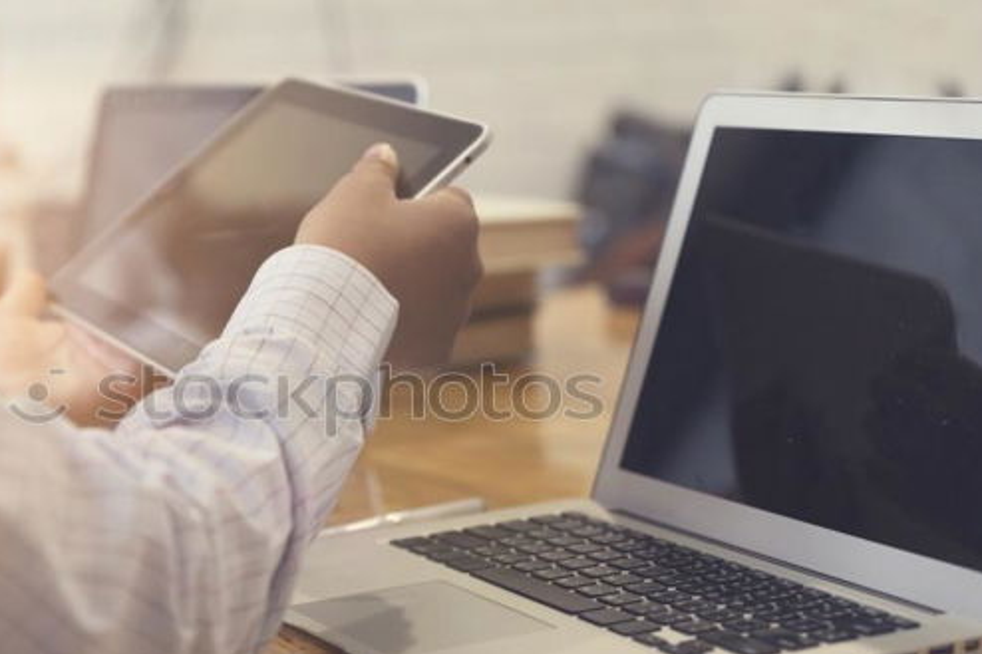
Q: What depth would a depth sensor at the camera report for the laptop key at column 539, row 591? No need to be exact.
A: approximately 113 cm
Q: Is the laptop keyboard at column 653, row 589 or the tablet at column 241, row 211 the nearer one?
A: the laptop keyboard
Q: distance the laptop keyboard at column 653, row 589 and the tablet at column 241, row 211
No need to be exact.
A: approximately 36 cm
